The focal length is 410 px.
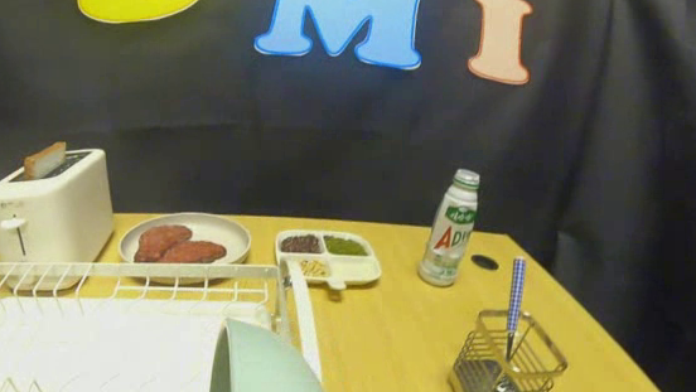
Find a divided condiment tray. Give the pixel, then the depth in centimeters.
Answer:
(328, 256), 62.4 centimeters

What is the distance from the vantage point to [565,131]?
101.4 cm

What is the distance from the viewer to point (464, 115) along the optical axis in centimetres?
95.0

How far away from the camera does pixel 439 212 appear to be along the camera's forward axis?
597 millimetres

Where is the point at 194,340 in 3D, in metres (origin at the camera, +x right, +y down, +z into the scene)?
(-0.168, 0.173, 0.400)

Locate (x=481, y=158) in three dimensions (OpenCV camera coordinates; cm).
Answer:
(32.3, -12.1, 99.0)

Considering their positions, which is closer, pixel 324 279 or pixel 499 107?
pixel 324 279

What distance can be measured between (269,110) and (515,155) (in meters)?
0.61

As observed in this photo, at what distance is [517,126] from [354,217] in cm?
49.9

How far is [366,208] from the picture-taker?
3.113 feet

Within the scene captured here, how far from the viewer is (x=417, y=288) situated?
23.34 inches

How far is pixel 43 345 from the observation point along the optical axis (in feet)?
1.12

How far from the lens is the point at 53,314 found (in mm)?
396

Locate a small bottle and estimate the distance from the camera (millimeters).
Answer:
[449,230], 586 millimeters

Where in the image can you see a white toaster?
(49, 204)

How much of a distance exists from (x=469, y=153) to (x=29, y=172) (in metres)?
0.89

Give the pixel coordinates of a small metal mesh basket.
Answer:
[506, 382]

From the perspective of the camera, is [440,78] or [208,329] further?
[440,78]

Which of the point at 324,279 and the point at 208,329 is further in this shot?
the point at 324,279

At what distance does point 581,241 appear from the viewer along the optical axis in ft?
3.19

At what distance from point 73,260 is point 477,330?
1.628ft

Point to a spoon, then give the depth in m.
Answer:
[515, 301], 0.378 m
